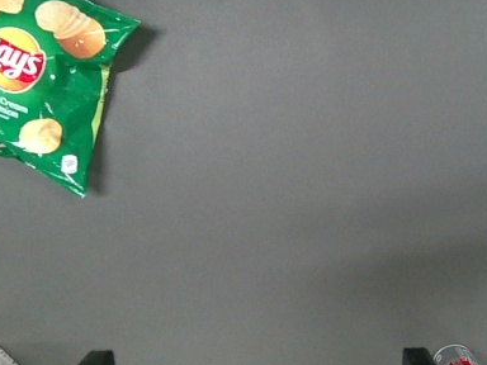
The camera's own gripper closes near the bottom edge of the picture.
I need to line up with the green chip bag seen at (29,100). How far sideways (millimetres)? Roughly is fine. Leave out the unit. Positive means right. -246
Need the vertical delta between the gripper's pointing axis and the green chip bag in end-effector coordinates. I need it in millimetres. Roughly is fine. Leave out the unit. Use signs: + is up. 89
